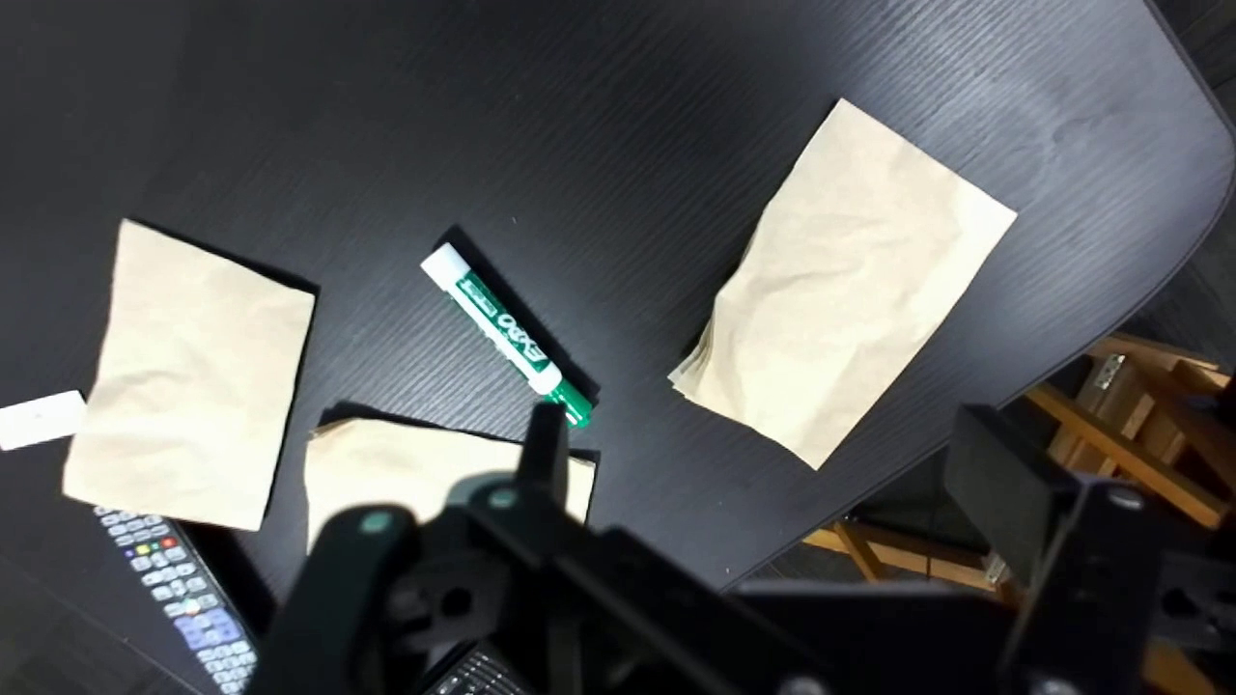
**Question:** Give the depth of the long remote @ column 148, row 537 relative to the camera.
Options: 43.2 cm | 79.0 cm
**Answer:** 43.2 cm

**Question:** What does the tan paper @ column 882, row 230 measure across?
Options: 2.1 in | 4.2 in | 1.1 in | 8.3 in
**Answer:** 4.2 in

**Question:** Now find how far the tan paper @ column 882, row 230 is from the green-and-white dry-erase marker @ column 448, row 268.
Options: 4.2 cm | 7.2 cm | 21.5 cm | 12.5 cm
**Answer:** 21.5 cm

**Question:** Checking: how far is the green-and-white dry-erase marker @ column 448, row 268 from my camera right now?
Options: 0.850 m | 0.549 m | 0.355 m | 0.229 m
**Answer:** 0.355 m

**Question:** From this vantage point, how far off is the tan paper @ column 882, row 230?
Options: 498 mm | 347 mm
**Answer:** 347 mm

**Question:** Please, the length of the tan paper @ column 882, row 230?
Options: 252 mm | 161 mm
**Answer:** 161 mm

